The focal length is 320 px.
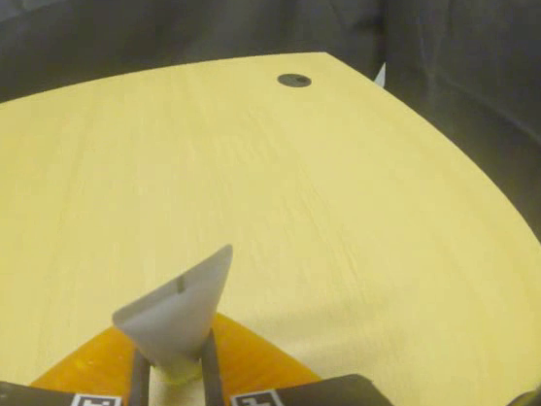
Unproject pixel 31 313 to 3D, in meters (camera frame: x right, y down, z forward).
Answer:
(-0.175, 0.105, 0.173)

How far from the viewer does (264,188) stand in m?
0.295

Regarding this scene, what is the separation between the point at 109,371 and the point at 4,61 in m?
0.793

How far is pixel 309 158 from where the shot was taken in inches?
13.02

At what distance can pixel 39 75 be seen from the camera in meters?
0.511

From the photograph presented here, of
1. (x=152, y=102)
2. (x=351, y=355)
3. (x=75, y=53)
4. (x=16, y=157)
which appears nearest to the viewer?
(x=351, y=355)

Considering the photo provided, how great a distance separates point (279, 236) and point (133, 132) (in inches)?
9.47

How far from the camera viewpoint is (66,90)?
0.448m

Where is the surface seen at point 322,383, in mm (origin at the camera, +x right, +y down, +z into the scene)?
(21, 62, 80)

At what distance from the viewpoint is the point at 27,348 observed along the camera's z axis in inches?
5.99

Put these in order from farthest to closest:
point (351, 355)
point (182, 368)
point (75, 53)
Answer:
point (75, 53) > point (351, 355) > point (182, 368)

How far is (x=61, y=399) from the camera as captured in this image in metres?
0.055

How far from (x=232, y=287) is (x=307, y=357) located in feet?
0.269

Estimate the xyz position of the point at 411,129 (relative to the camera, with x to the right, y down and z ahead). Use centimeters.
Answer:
(20.2, -10.5, 38.5)

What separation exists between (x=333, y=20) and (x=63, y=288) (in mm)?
799

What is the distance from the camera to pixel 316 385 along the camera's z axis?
3.11 inches

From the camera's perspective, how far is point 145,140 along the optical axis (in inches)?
13.34

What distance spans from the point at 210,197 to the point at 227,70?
33.7cm

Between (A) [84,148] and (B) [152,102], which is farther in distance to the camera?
(B) [152,102]

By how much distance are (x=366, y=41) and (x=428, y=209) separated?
2.059 ft

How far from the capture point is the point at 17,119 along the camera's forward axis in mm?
370

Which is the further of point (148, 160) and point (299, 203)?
point (148, 160)

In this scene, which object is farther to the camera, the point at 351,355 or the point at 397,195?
the point at 397,195
